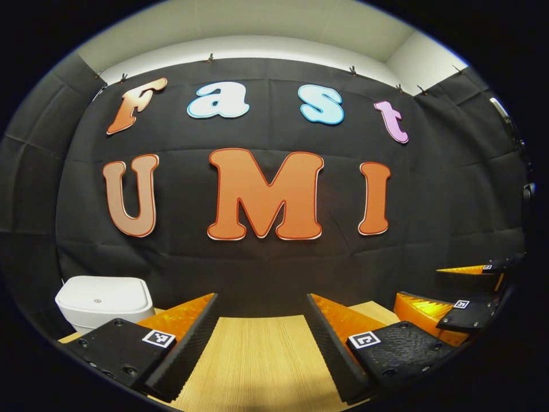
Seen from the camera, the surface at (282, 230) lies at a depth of 559 mm.
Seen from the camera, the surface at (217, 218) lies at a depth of 538 mm.
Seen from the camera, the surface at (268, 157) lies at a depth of 563 mm.
